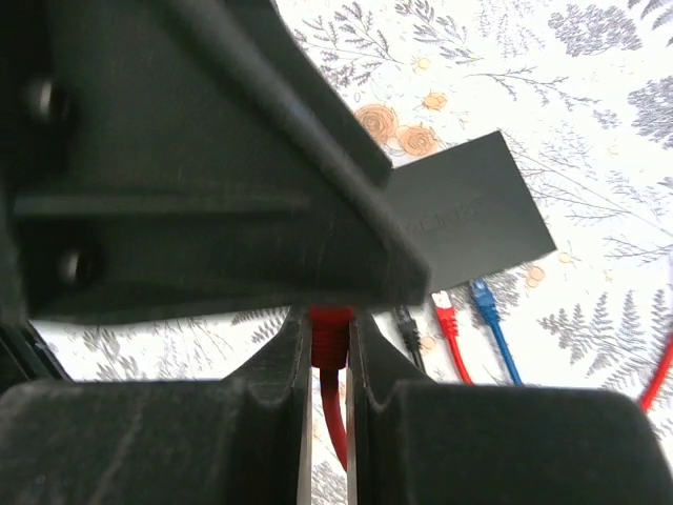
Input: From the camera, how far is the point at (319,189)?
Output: 3.1 in
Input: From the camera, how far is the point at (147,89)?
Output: 2.7 in
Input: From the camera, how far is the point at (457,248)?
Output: 11.6 in
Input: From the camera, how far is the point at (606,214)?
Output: 12.2 in
